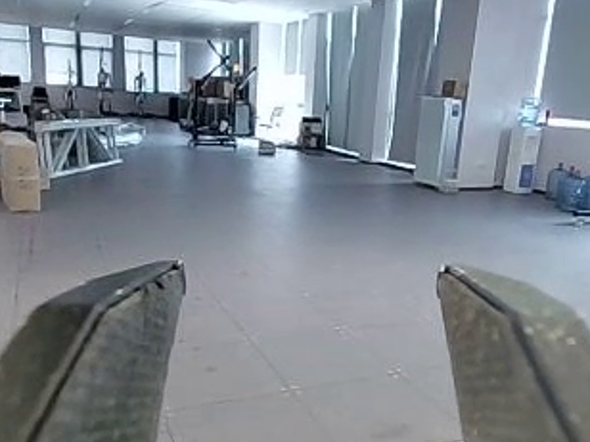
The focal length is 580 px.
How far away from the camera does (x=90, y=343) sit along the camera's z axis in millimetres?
69

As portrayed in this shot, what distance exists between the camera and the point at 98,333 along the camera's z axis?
0.07m

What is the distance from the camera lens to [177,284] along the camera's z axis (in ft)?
0.33

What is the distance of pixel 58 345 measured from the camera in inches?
2.64

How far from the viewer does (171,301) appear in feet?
0.31

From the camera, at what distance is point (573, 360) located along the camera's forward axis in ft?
0.20

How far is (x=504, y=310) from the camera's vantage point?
7.2 cm

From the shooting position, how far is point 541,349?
64 millimetres

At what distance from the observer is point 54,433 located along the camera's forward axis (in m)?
0.06
